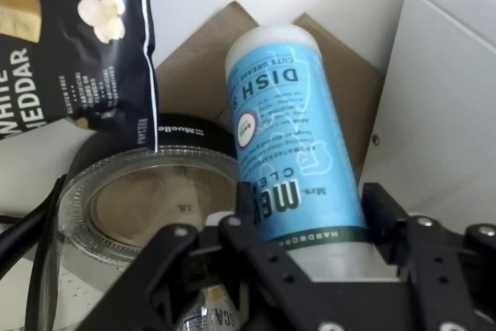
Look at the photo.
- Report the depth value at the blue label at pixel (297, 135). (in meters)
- 0.158 meters
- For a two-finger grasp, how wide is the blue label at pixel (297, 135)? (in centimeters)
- 5.3 centimeters
